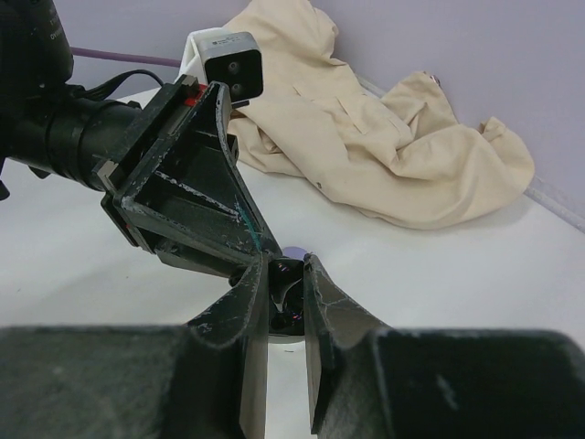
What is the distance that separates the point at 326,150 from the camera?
48.6cm

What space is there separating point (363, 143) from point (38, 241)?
16.83 inches

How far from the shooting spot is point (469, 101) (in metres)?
0.535

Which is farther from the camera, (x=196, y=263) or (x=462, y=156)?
(x=462, y=156)

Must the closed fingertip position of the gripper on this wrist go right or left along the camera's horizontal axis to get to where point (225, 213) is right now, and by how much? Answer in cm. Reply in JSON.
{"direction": "left", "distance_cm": 3.3}

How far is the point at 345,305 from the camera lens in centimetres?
9.2

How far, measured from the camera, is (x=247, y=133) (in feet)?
1.666

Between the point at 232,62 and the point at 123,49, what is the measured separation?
0.485 meters

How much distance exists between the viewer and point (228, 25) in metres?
0.624

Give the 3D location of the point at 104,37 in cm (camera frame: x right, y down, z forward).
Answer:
(-30.9, -30.0, 58.1)

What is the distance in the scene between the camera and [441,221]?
44.4cm

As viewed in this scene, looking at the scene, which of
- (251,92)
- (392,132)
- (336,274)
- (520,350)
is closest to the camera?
(520,350)

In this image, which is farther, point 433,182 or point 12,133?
point 433,182

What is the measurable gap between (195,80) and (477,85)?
0.461 metres

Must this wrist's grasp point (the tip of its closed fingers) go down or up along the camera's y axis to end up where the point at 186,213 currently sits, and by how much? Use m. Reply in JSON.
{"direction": "up", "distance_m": 0.020}

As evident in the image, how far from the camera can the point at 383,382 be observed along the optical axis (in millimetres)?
37

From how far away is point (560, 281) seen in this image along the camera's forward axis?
1.402 feet

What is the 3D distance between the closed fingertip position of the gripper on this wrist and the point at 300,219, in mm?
312

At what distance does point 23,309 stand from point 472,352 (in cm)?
43.9

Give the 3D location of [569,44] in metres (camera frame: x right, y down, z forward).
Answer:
(0.321, -0.204, 0.410)

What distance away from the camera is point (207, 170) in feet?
0.639

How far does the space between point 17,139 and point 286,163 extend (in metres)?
0.326

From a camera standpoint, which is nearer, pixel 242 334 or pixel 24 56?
pixel 242 334

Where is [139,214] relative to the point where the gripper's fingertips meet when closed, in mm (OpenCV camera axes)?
(-72, -20, 22)

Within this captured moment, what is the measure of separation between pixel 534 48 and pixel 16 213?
67.0 centimetres

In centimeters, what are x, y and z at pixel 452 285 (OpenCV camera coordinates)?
(18.7, 7.6, 41.3)

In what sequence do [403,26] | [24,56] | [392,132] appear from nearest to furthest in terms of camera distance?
[24,56]
[392,132]
[403,26]
